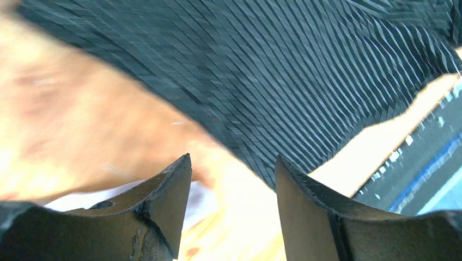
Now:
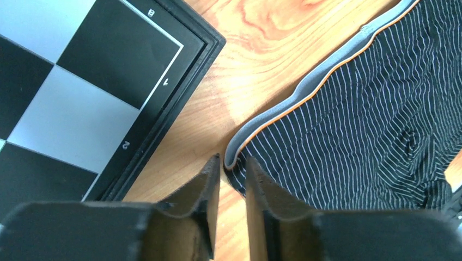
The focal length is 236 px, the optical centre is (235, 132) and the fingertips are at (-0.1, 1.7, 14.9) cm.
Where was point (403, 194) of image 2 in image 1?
[406, 20]
